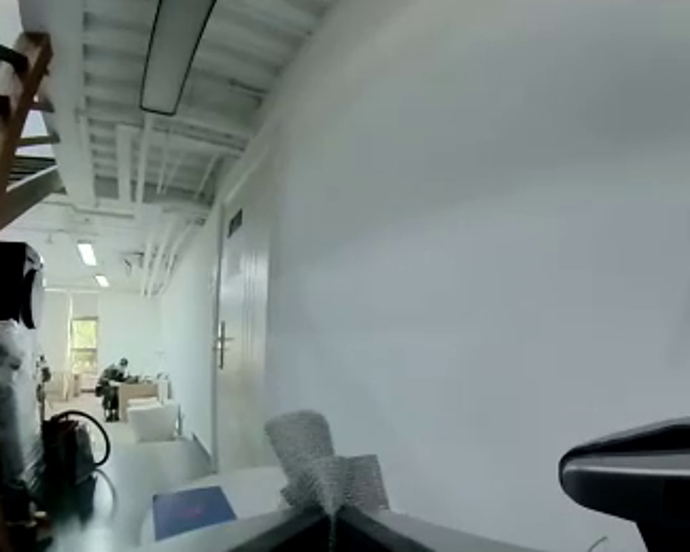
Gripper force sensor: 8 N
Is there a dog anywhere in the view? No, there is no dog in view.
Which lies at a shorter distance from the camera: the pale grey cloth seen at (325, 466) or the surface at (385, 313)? The pale grey cloth seen at (325, 466).
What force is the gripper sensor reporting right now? 8 N
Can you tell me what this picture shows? It shows a bright indoor space with a white wall and door, a grey cloth-like item at the gripper, and a person at a desk in the background.
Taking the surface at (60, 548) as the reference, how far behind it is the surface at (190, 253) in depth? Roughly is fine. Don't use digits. Two hundred fifty-nine centimetres.
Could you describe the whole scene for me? A large pale wall fills the right side, with a door set in it further along and ceiling lights overhead. A grey, textured piece of material sits at the dark gripper, near a flat blue item. Further back, a person is at a desk in a room with a bright window.
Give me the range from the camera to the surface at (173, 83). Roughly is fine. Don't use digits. One hundred forty-two centimetres.
